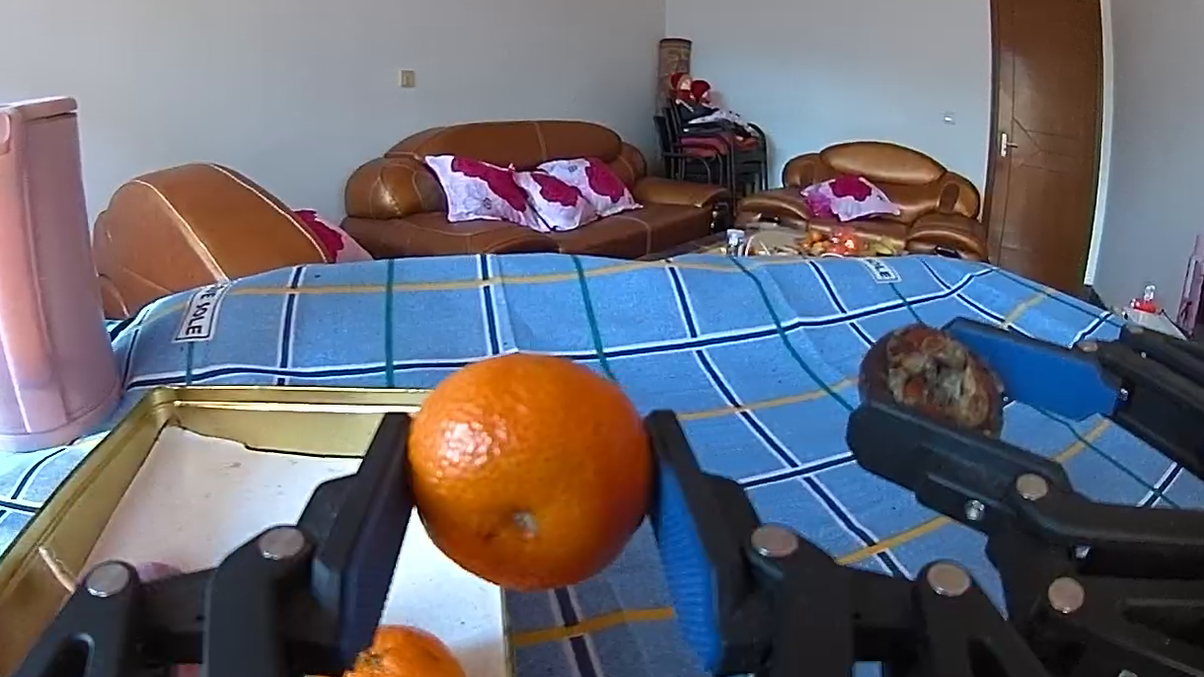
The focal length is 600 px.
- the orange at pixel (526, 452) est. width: 4 centimeters
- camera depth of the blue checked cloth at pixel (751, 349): 45 centimeters
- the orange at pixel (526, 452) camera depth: 10 centimeters
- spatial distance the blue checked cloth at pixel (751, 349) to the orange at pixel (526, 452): 40 centimeters
